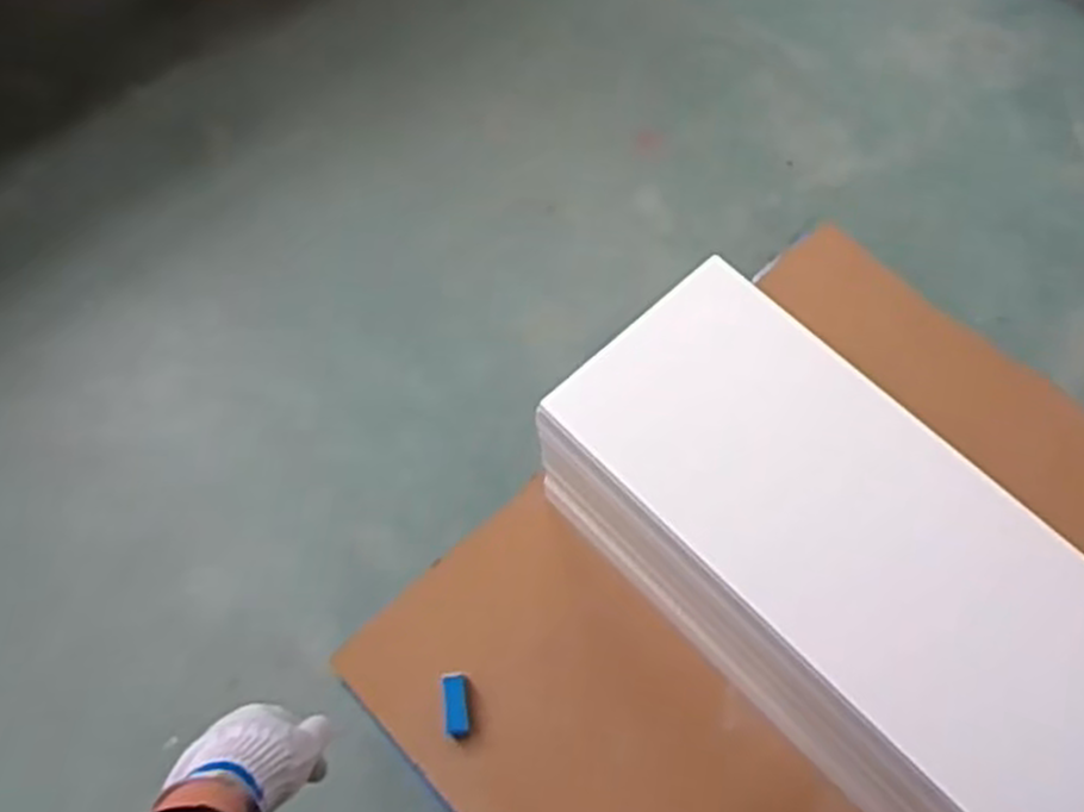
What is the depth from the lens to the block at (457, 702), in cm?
119.3
